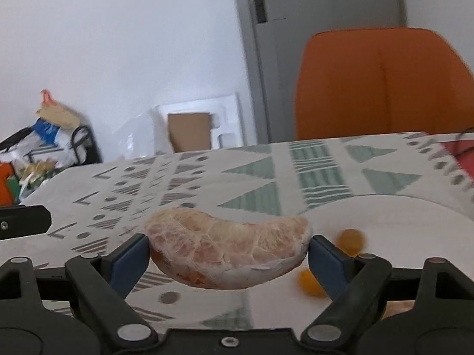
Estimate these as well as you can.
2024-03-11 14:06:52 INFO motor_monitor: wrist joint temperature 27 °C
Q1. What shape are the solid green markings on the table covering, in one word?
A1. Triangles

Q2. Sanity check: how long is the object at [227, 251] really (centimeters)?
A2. 6.5

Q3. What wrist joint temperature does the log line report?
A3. The log line reports a wrist joint temperature of 27 °C.

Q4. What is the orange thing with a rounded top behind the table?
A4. A chair back

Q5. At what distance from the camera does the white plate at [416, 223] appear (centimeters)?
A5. 25.1

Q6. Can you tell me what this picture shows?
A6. A black two-fingered gripper holds a pale pinkish, curved item above a patterned table with a white plate, and an orange chair stands behind it.

